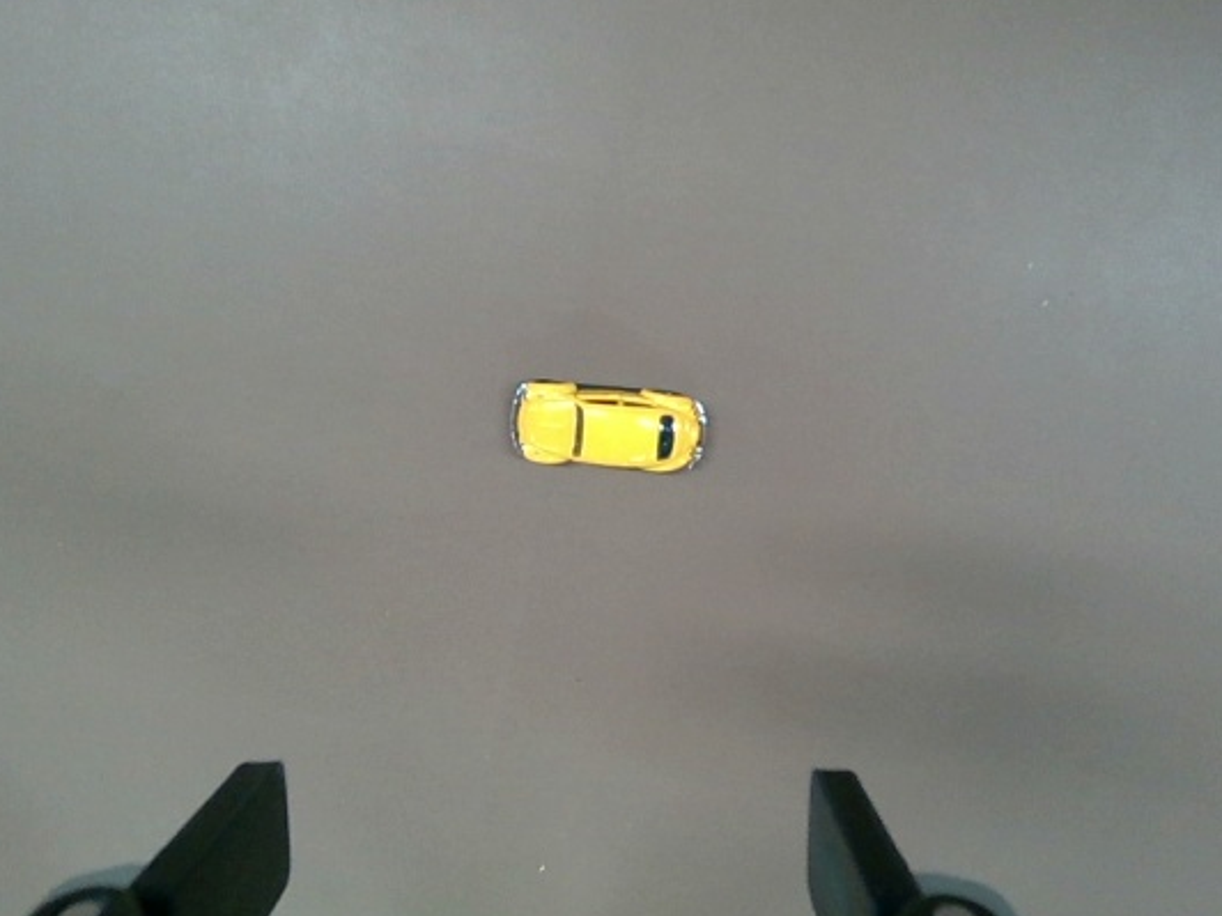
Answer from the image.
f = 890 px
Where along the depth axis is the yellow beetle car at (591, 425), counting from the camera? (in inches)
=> It's roughly 19.7 in from the lens.
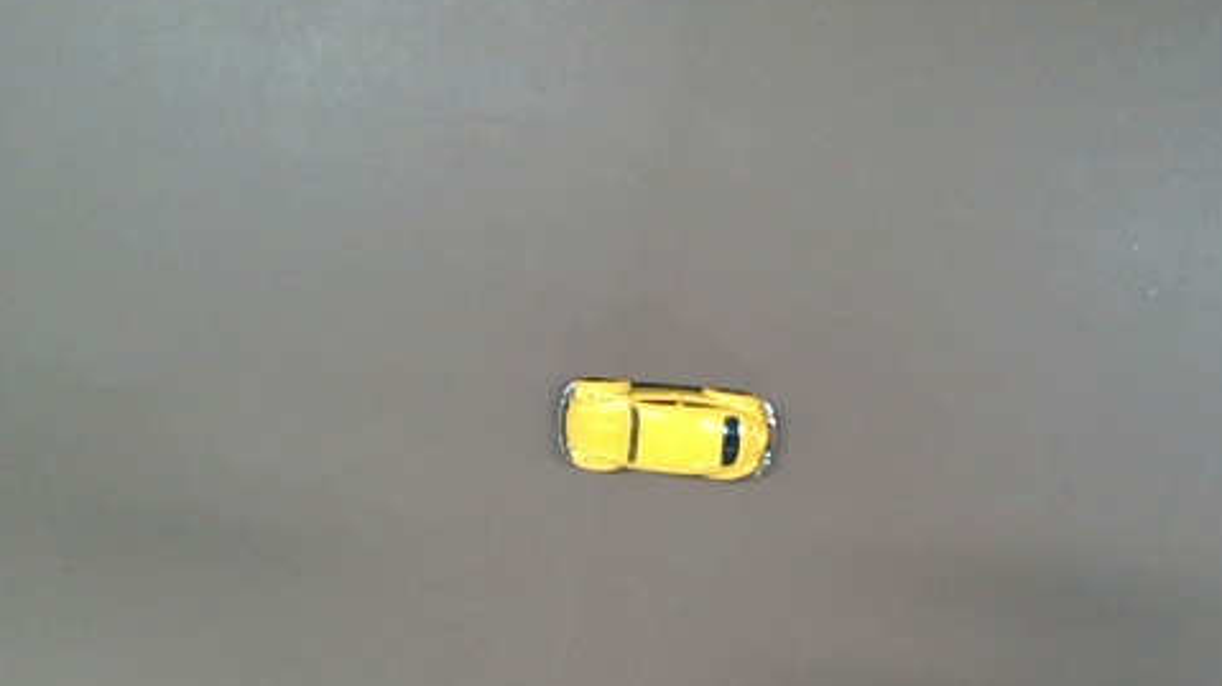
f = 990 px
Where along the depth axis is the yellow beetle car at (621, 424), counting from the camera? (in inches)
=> It's roughly 19.8 in from the lens.
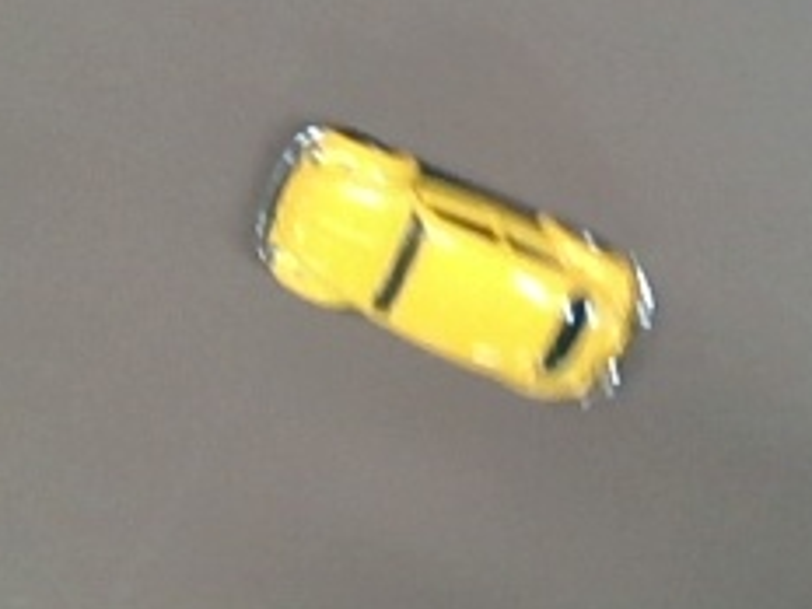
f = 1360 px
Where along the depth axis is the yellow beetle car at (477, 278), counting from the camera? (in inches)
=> It's roughly 14.2 in from the lens.
